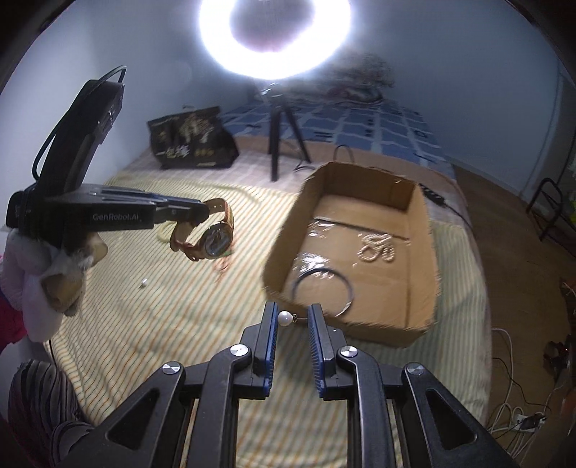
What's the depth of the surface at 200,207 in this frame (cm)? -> 18.5 centimetres
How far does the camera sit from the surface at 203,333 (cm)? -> 23.2 centimetres
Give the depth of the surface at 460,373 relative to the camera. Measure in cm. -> 17.5 centimetres
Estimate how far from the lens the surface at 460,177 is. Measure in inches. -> 45.3 inches
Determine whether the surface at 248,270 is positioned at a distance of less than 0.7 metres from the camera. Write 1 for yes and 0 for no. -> 1
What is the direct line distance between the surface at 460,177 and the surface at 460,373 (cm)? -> 154.4 centimetres
